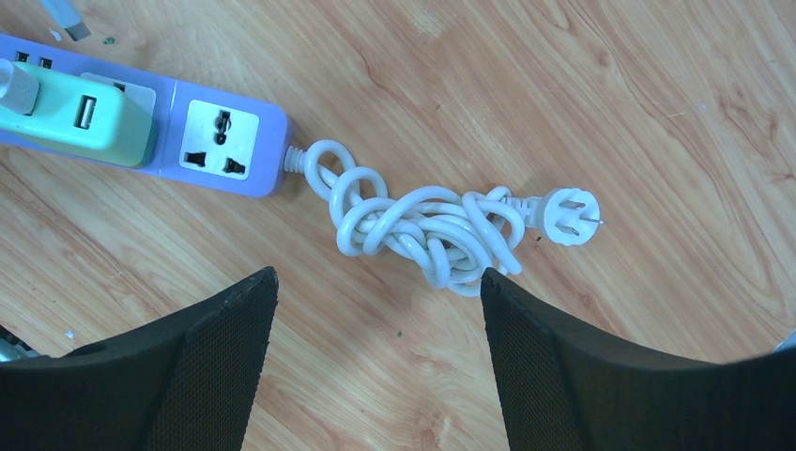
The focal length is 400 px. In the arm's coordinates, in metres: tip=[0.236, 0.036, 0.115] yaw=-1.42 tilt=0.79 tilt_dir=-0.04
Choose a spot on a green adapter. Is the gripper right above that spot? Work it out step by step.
Green adapter: at (86, 122)
Spot straight below the gripper: (360, 249)
Gap right in the picture ≈ -0.107 m
Gap up in the picture ≈ 0.057 m
Picture right, in the arm's axes = (cos(yaw), sin(yaw)) = (cos(-1.42), sin(-1.42)) = (0.150, -0.989)
Picture up, in the arm's axes = (-sin(yaw), cos(yaw)) = (0.989, 0.150)
Move = gap right × picture right + gap up × picture up = -0.107 × (0.150, -0.989) + 0.057 × (0.989, 0.150) = (0.040, 0.114) m
Goal = tip + move = (0.236, 0.036) + (0.040, 0.114) = (0.276, 0.150) m
Distance to move = √(0.040² + 0.114²) = 0.121 m
Lined up (within 0.02 m)? 0.121 ≥ 0.02, so no
